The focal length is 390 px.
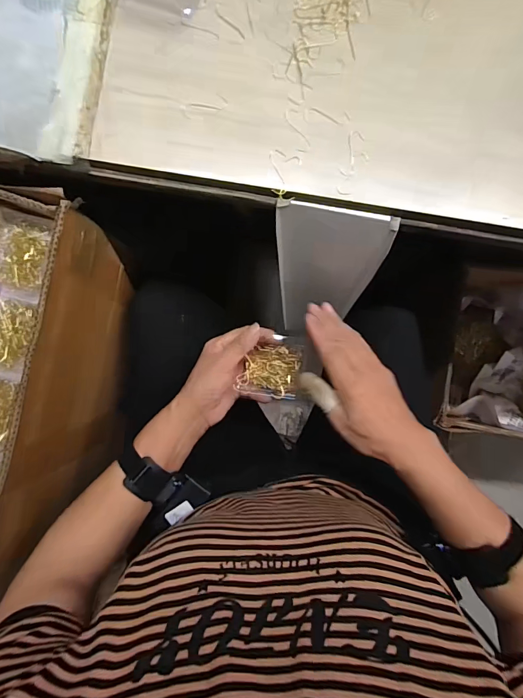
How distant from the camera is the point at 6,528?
38.9cm

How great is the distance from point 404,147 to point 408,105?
0.125 feet

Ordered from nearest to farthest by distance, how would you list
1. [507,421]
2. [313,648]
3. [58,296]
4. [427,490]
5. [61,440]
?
[313,648] → [427,490] → [58,296] → [61,440] → [507,421]

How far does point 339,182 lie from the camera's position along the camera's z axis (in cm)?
36.1

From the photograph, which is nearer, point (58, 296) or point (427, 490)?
point (427, 490)

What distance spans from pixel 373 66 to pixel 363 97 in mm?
30

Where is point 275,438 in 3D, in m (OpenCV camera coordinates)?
(0.020, 0.129, 0.563)

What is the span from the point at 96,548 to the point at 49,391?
0.540 ft

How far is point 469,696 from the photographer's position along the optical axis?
0.220m

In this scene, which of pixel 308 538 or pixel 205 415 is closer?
pixel 308 538

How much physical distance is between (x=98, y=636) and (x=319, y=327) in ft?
0.964

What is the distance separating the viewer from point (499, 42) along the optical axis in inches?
14.21

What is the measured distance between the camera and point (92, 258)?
0.446m

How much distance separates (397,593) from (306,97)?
41.4 cm

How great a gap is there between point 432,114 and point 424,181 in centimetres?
6.2

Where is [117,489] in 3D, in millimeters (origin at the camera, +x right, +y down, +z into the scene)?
(-145, 142, 392)

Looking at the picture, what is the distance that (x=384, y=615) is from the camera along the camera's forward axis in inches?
9.84

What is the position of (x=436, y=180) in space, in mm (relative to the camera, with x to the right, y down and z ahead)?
(162, -156, 360)

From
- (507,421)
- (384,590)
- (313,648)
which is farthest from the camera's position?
(507,421)

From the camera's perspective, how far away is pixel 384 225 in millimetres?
374

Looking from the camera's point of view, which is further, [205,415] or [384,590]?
[205,415]

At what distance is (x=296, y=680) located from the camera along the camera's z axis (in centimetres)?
21.7

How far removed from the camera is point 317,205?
368mm
